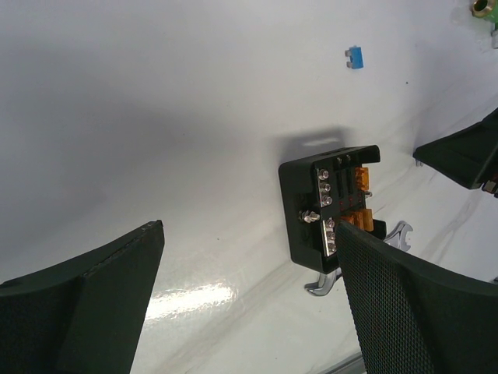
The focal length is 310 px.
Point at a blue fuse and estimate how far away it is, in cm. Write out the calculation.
Position in the image: (355, 62)
Endpoints: (353, 47), (355, 69)
Apparent span = sqrt((355 - 353)**2 + (69 - 47)**2) = 22 px
Actual span ~ 1.9 cm
Depth = focal length * actual span / apparent span = 310 * 1.9 / 22 = 26.8 cm
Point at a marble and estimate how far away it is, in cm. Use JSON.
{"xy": [148, 109], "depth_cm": 17.6}
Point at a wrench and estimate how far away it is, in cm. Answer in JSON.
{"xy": [397, 239], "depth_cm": 33.4}
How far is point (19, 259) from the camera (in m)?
0.145
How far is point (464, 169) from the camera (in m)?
0.308
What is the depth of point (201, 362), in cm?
20.5
